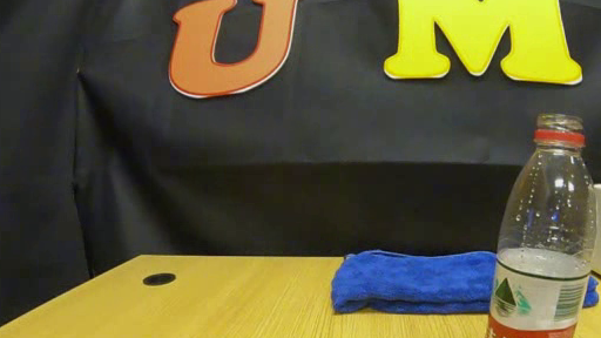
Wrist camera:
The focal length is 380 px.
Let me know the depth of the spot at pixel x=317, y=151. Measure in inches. 24.8 in
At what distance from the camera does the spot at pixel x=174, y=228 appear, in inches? 28.8 in
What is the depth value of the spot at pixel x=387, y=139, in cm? 59.7 cm
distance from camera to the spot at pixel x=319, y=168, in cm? 62.7 cm
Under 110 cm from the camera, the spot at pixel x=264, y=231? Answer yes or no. yes
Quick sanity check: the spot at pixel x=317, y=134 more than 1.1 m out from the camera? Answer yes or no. no
